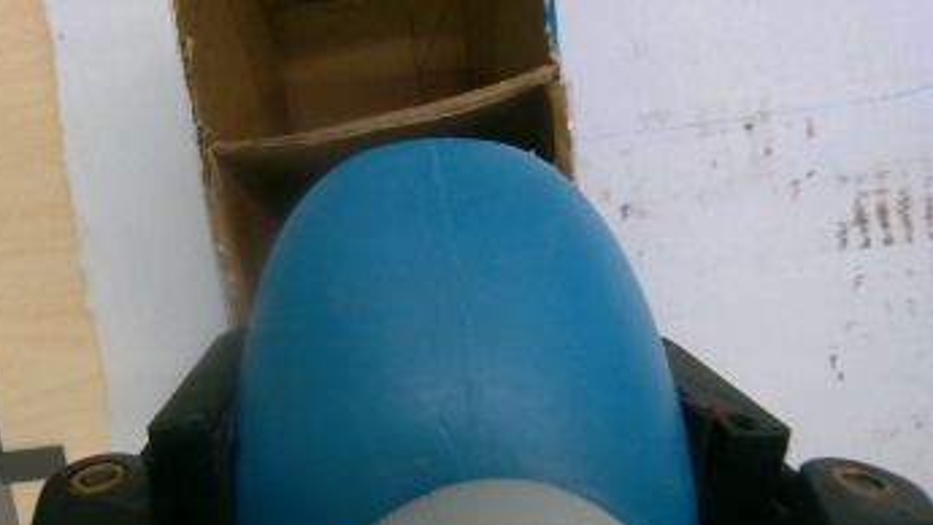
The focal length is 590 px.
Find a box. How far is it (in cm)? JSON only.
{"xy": [328, 77], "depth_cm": 30.9}
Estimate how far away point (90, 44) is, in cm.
32.6
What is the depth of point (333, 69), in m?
0.31
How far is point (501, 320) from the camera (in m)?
0.07
